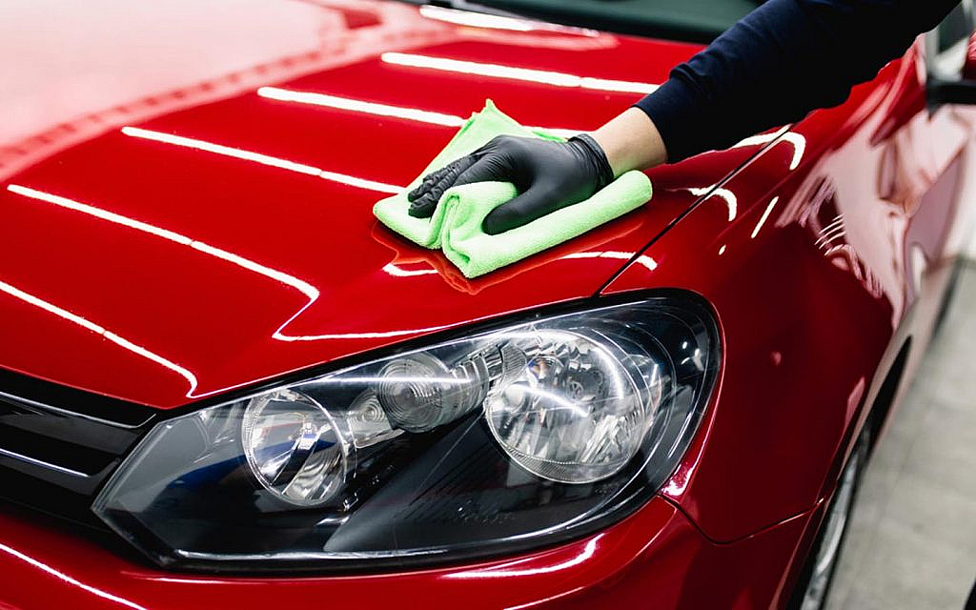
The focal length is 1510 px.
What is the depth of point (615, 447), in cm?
122.9
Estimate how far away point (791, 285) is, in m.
1.360
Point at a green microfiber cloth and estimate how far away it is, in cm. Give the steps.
Location: (490, 195)
Edges: (373, 211), (650, 197)
Apparent span = √((650 - 373)² + (211 - 197)²) = 277 px
Actual span ≈ 24.4 cm
Depth = focal length · actual span / apparent span = 1510 · 24.4 / 277 = 133.0 cm
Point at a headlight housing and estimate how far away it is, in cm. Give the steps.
Location: (430, 448)
Edges: (108, 521), (713, 379)
Apparent span = √((713 - 108)² + (521 - 379)²) = 621 px
Actual span ≈ 49.9 cm
Depth = focal length · actual span / apparent span = 1510 · 49.9 / 621 = 121.3 cm
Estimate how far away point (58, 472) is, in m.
1.204
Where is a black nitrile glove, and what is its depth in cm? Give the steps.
Location: (528, 174)
Edges: (407, 194), (608, 165)
Apparent span = √((608 - 407)² + (194 - 165)²) = 203 px
Actual span ≈ 18.7 cm
Depth = focal length · actual span / apparent span = 1510 · 18.7 / 203 = 139.1 cm
